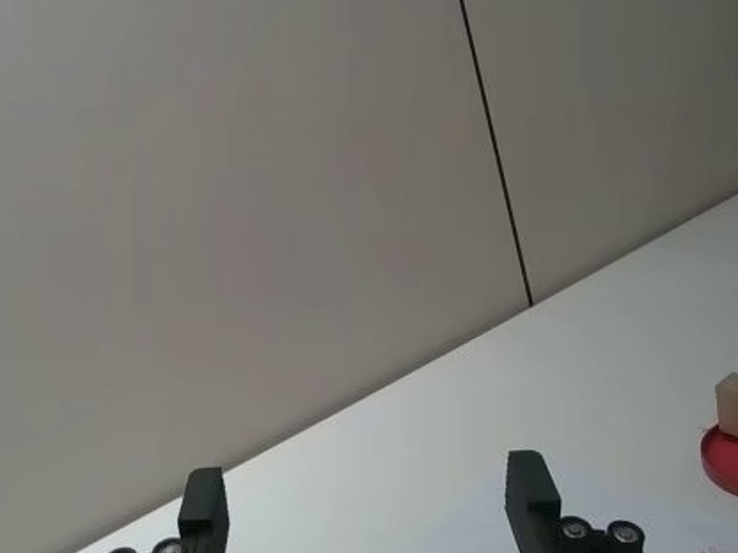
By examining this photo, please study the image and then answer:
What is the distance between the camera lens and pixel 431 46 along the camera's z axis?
533 mm

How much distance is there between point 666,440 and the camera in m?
0.43

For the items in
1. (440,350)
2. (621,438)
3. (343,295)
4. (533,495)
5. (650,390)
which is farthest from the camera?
(440,350)

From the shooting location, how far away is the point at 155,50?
431 mm

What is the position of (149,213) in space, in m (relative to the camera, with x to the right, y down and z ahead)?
(-0.143, -0.041, 0.448)

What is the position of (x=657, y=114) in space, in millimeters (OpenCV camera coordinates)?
(273, -154, 671)

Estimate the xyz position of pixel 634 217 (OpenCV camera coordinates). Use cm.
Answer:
(25.2, -5.7, 67.8)

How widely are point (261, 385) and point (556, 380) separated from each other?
0.21m

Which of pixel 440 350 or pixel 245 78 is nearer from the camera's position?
pixel 245 78

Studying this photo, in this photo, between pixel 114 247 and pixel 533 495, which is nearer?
pixel 533 495

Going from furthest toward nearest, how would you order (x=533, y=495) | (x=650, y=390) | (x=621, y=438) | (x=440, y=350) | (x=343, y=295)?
(x=440, y=350)
(x=343, y=295)
(x=650, y=390)
(x=621, y=438)
(x=533, y=495)

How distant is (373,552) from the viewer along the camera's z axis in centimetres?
39.8

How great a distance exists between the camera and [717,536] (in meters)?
0.35

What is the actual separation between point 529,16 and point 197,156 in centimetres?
30.5

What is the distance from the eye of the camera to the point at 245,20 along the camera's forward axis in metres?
0.46

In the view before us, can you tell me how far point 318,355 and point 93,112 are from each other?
0.24 metres

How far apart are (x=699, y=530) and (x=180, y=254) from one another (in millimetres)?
339

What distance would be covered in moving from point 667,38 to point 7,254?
1.957ft

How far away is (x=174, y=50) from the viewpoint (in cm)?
43.7

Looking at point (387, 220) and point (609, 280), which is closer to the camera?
point (387, 220)

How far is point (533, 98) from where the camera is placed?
1.945ft

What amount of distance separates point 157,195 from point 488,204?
0.905 feet

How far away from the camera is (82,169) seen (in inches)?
16.62
